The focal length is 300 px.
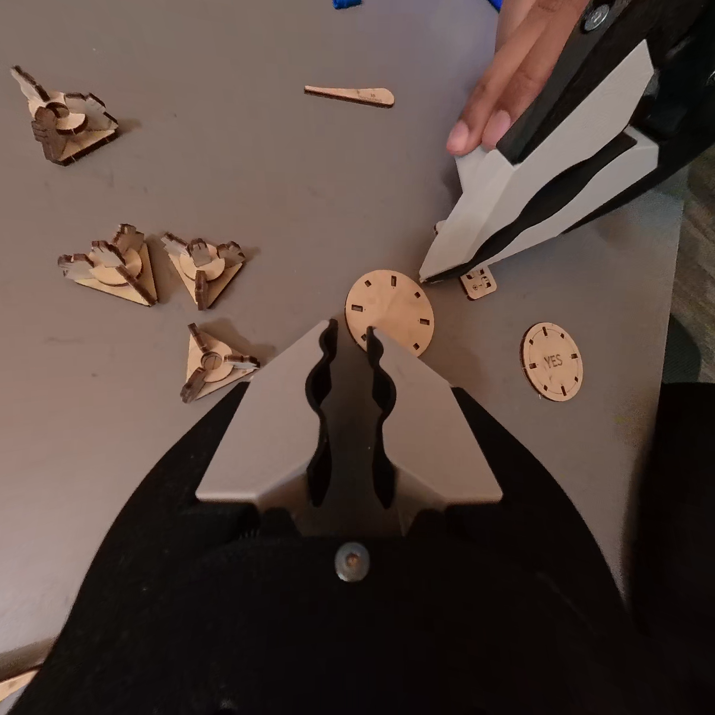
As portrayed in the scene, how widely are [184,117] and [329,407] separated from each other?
160 mm

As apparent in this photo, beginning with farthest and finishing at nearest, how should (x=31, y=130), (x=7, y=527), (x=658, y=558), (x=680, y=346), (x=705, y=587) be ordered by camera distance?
(x=680, y=346) > (x=658, y=558) > (x=705, y=587) > (x=31, y=130) > (x=7, y=527)

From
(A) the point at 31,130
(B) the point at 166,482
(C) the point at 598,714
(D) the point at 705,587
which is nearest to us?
(C) the point at 598,714

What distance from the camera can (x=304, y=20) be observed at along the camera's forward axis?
0.186 metres

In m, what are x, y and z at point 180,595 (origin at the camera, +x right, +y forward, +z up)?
(-0.027, 0.046, -0.037)

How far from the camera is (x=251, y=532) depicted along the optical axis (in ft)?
0.202

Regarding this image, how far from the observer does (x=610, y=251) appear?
249 millimetres

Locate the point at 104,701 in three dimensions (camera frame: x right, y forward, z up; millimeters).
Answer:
(-31, 37, -43)

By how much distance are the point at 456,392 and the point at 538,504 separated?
0.037m

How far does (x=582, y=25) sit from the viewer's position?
0.088m

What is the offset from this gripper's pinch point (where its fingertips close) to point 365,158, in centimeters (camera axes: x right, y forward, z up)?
(0.5, 2.9, 10.6)

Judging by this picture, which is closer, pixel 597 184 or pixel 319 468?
pixel 319 468

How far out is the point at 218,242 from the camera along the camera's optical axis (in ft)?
0.467

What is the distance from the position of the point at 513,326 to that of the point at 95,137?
237 mm

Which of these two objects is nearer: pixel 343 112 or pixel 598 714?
pixel 598 714

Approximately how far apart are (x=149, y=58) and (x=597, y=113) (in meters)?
0.200

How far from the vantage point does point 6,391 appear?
0.349 feet

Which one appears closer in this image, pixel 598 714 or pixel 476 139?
pixel 598 714

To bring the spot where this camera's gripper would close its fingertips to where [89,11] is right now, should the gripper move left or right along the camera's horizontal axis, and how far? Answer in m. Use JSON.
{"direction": "left", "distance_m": 0.127}

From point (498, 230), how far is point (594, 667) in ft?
0.492

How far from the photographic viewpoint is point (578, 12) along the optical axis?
96mm

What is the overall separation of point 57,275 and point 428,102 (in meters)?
0.240

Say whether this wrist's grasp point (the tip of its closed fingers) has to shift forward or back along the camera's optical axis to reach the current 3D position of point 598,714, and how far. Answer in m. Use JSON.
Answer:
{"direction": "back", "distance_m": 0.116}

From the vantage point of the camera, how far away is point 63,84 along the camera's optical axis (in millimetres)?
132

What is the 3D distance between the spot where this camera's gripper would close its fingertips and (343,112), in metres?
0.139

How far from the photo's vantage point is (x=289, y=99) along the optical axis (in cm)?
17.1

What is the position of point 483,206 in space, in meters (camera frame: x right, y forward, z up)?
(0.052, 0.125, 0.063)
